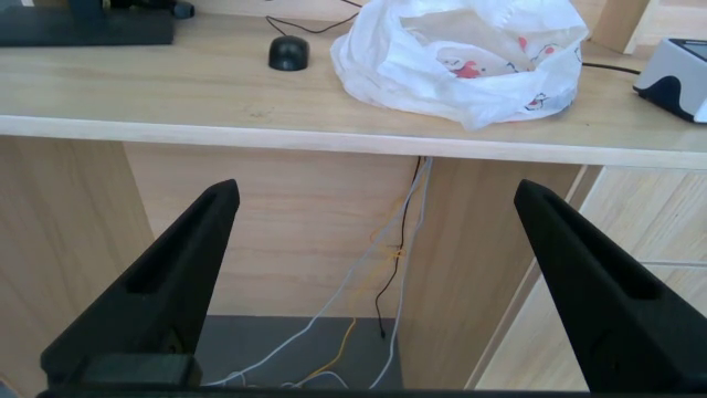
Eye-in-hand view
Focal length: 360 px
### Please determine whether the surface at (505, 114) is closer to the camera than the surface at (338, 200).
yes

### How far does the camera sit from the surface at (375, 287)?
43.3 inches

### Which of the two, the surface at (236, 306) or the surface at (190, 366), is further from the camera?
the surface at (236, 306)

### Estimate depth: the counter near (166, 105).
13.9 inches

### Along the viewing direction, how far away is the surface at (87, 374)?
2.4 inches

